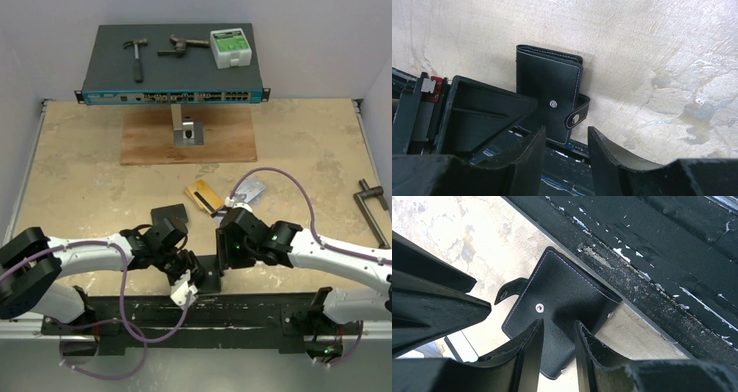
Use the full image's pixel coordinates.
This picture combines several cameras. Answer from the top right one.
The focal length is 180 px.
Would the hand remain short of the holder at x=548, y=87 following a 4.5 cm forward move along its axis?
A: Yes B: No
A

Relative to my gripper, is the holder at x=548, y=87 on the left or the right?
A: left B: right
A

